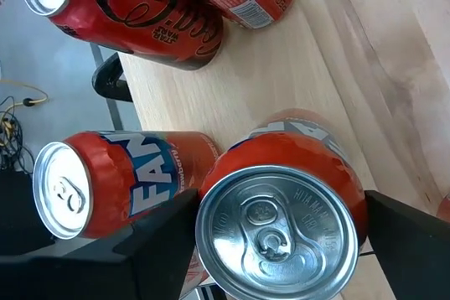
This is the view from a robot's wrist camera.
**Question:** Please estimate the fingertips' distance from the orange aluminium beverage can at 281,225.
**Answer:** Around 2.2 centimeters to the orange aluminium beverage can at 281,225.

